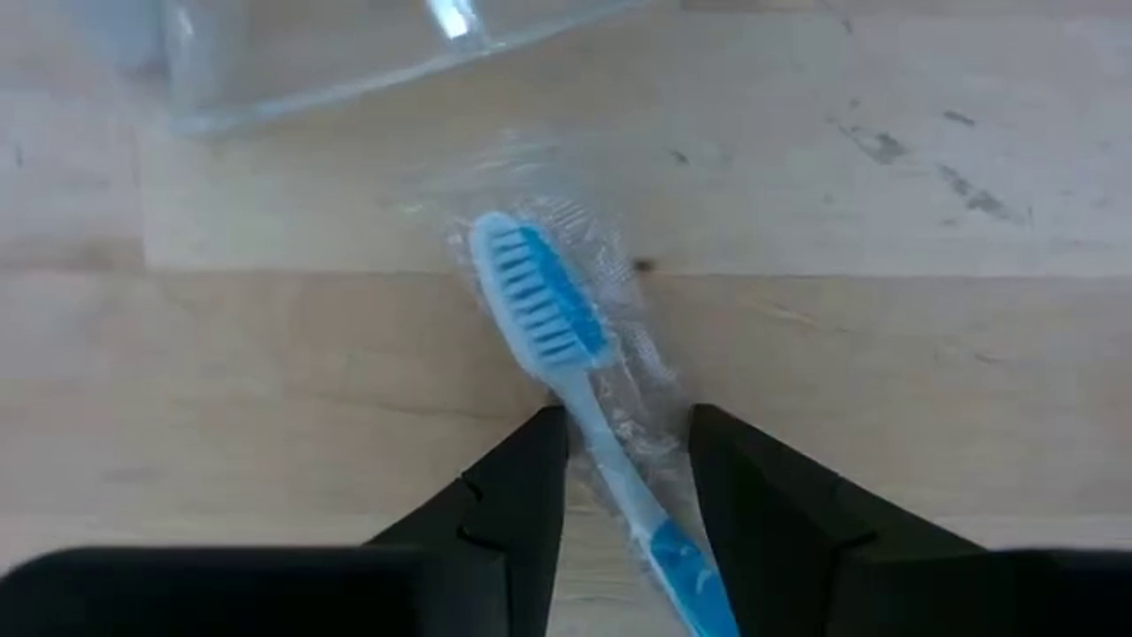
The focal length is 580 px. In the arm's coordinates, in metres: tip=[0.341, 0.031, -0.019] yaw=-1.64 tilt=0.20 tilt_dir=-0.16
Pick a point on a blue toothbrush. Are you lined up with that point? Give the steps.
Blue toothbrush: at (538, 310)
Spot straight below the gripper: (623, 424)
Error right in the image: about -0.016 m
Error up in the image: about 0.023 m
Image right, in the arm's axes = (cos(yaw), sin(yaw)) = (cos(-1.64), sin(-1.64)) = (-0.069, -0.998)
Image up, in the arm's axes = (-sin(yaw), cos(yaw)) = (0.998, -0.069)
Move = error right * image right + error up * image up = -0.016 * (-0.069, -0.998) + 0.023 * (0.998, -0.069) = (0.024, 0.014) m
Goal = tip + move = (0.341, 0.031) + (0.024, 0.014) = (0.365, 0.045) m
Length of the move = sqrt(0.024^2 + 0.014^2) = 0.028 m
Lined up (within 0.02 m)? 0.028 >= 0.02, so no
